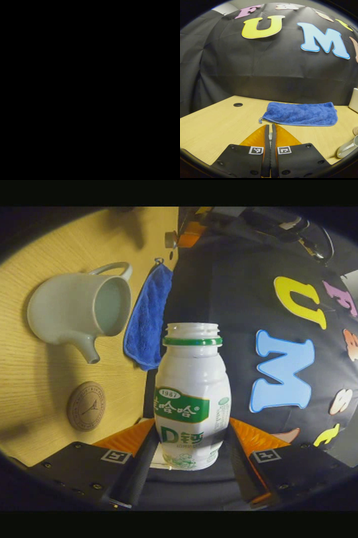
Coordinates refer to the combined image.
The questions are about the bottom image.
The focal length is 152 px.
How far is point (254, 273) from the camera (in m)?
0.44
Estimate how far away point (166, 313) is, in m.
0.49
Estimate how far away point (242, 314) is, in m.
0.48
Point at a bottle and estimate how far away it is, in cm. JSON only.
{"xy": [192, 398], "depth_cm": 9.2}
